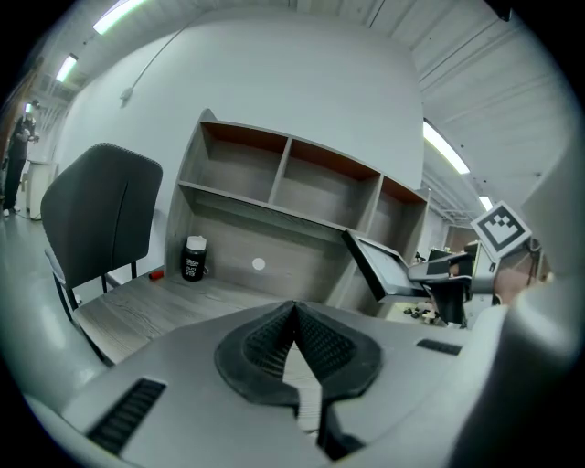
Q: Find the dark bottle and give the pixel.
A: x=193, y=258
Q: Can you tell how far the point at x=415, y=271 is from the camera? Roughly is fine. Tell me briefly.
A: Looks like 176 mm.
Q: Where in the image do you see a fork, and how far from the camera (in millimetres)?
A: There isn't a fork in this view.
